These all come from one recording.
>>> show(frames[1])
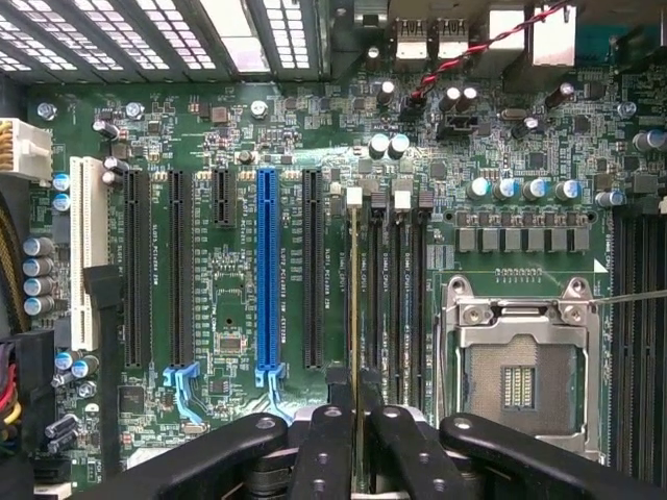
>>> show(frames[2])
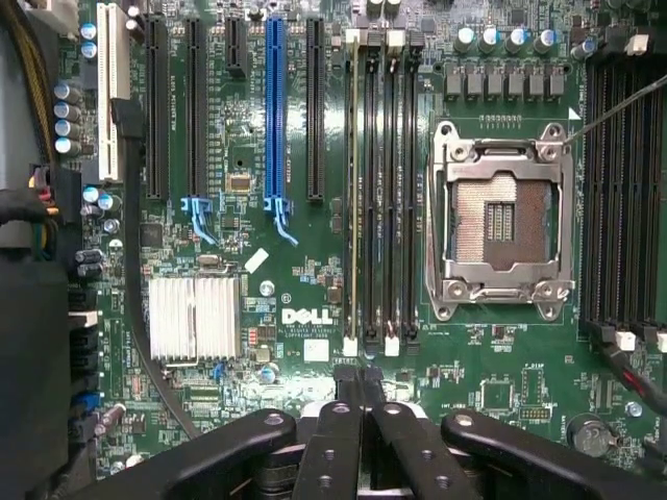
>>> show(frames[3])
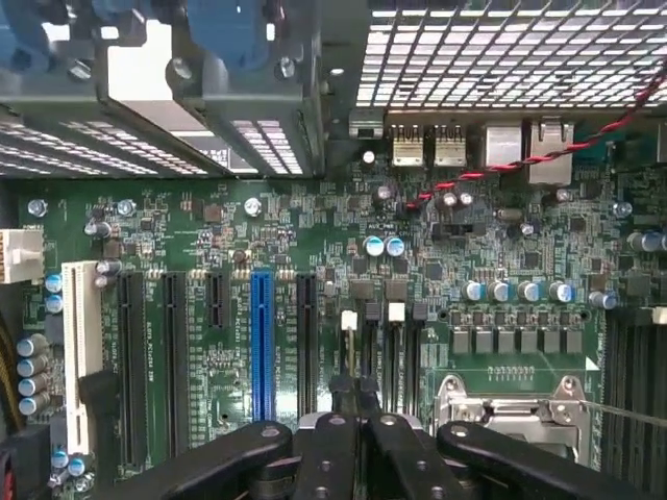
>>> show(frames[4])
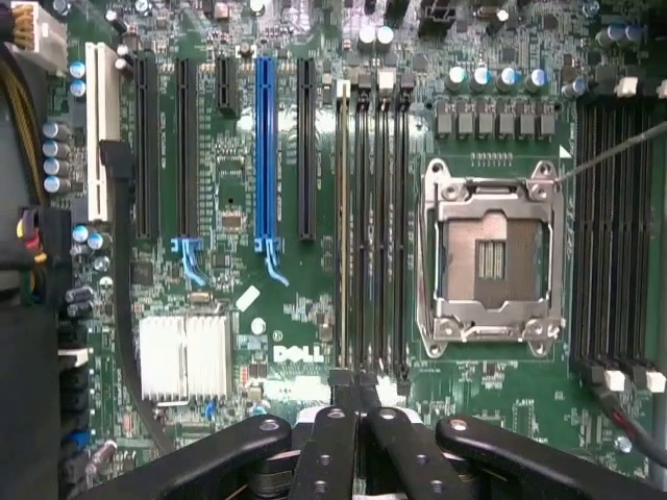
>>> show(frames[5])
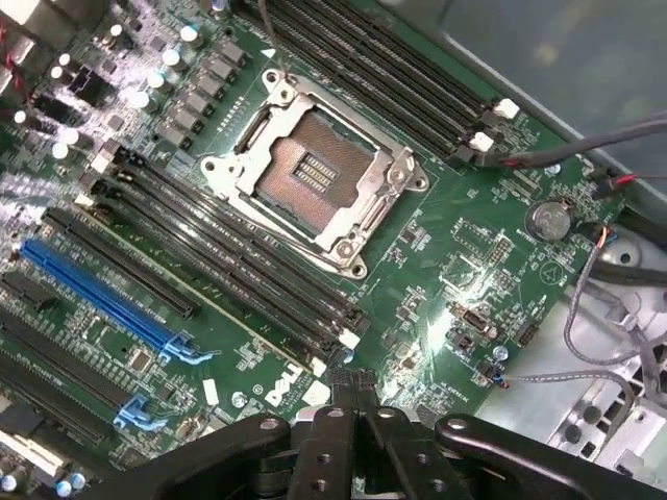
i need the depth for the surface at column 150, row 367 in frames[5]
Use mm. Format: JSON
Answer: {"answer_mm": 219}
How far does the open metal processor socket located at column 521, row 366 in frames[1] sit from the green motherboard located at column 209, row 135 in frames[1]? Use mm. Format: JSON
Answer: {"answer_mm": 182}
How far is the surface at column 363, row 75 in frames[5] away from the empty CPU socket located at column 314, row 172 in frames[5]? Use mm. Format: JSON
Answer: {"answer_mm": 56}
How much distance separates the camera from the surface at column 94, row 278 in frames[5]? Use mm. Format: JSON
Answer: {"answer_mm": 216}
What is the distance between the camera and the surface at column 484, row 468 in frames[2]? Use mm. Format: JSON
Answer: {"answer_mm": 95}
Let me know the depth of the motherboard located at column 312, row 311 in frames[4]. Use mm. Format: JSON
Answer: {"answer_mm": 217}
